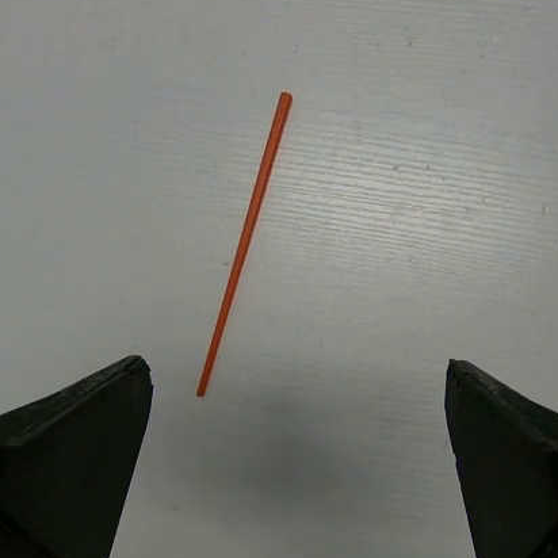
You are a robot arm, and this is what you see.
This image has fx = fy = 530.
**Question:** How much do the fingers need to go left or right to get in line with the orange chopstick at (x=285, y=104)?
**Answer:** Should be 0.014 m to the left.

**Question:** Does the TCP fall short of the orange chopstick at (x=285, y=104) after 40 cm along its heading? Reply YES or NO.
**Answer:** NO

